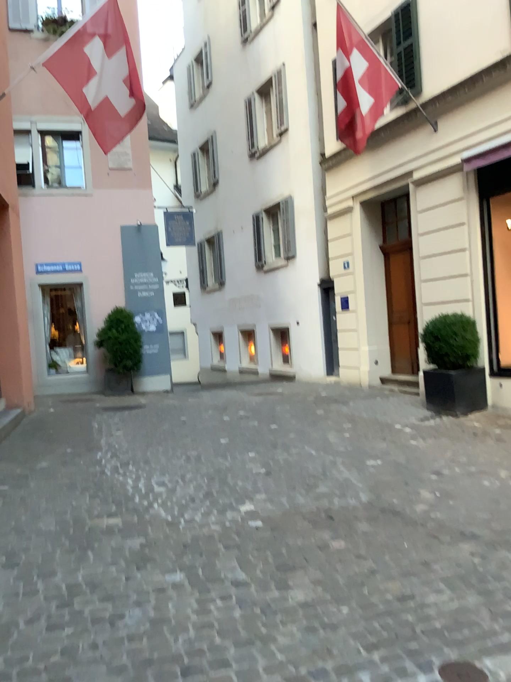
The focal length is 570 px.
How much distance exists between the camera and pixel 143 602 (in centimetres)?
271

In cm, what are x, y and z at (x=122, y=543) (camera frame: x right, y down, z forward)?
(-80, 128, 346)

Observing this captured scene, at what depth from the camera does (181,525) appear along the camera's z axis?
3.80m

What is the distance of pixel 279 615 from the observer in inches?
102

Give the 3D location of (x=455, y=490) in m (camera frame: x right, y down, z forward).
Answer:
(1.61, 1.26, 4.55)

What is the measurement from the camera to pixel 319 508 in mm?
4145

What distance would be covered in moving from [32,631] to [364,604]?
1514 millimetres

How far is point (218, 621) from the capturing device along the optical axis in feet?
8.33

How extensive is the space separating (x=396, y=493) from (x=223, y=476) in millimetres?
1482

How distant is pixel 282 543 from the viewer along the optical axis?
3.49 metres

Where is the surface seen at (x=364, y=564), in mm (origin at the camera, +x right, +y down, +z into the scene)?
(618, 1295, 3182)

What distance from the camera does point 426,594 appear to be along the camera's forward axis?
2.84 metres

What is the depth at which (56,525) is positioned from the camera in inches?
149

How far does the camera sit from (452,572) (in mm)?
3078
